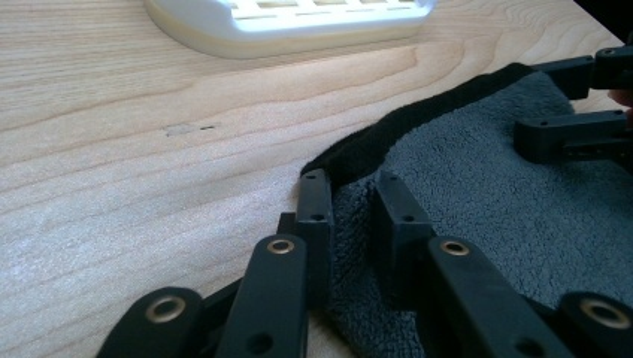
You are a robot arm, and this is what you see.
**Depth to the surface at (x=48, y=330), please.**
Looks like 3.0 inches.

**How far does the point at (x=291, y=23) sit from the surface at (x=93, y=160)?**
Somewhere around 3.8 inches.

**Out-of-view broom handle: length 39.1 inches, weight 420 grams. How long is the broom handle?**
The broom handle is 39.1 inches long.

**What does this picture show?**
Black grippers are holding a grey cloth with a black border over a light wooden table, with part of a white plastic object behind it.

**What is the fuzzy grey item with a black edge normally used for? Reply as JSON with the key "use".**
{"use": "wiping and drying surfaces"}

**Estimate the real-world distance between the surface at (x=535, y=61) and the surface at (x=54, y=339).**
Looks like 12.4 inches.

